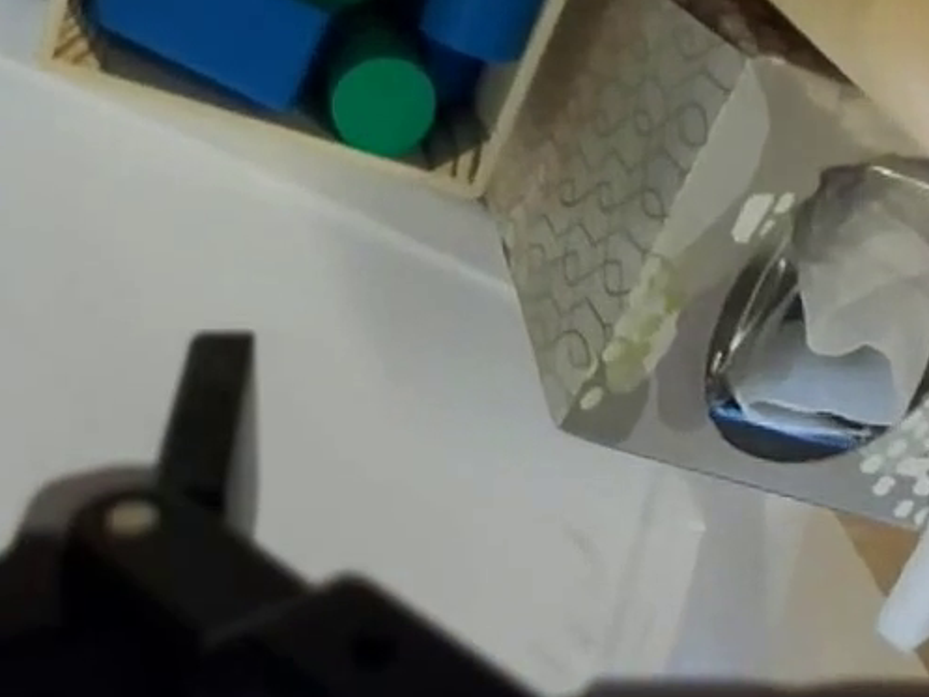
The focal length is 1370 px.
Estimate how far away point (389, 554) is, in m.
0.451
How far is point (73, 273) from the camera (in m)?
0.416
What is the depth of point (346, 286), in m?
0.458
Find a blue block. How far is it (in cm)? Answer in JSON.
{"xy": [182, 6], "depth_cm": 37.0}
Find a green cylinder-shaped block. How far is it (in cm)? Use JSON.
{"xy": [382, 90], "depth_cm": 38.0}
